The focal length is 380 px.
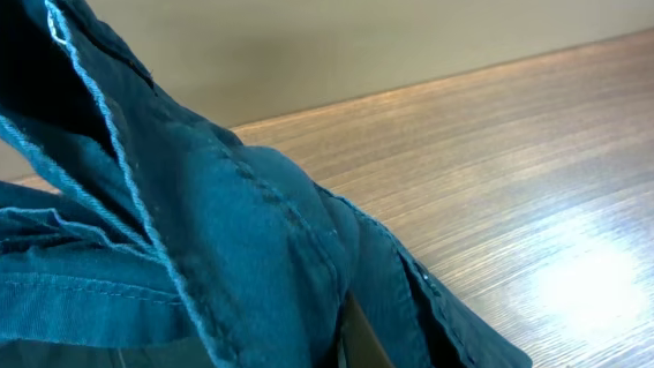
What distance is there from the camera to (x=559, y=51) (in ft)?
1.918

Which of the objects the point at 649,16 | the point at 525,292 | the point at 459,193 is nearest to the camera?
the point at 525,292

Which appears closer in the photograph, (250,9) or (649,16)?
(250,9)

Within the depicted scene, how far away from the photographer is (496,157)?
484 mm

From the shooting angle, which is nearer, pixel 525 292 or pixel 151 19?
pixel 151 19

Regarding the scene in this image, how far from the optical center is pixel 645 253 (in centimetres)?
44.5

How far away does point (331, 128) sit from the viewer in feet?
1.564

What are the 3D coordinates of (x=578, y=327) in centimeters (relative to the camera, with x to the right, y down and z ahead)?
(26.4, 15.0, 39.9)

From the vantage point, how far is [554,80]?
55.6cm

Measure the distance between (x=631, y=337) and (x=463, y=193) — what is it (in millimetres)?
223

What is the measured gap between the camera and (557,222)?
0.452 metres

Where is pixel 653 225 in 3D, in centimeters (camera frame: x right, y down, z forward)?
(39.9, 5.1, 46.3)

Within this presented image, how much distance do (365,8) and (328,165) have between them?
17.9cm

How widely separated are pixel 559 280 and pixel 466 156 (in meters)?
0.175

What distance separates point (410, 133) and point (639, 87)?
0.383 metres

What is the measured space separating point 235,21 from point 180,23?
0.151 feet

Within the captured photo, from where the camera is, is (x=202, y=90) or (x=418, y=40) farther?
(x=418, y=40)

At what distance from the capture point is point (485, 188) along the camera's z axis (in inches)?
18.17

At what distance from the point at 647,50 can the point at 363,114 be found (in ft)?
1.644

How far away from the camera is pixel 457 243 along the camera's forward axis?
0.426m

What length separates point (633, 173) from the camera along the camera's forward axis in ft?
1.627

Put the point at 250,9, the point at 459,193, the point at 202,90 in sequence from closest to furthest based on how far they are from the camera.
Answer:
the point at 250,9, the point at 202,90, the point at 459,193

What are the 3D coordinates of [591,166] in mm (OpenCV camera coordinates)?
(346, -23, 493)
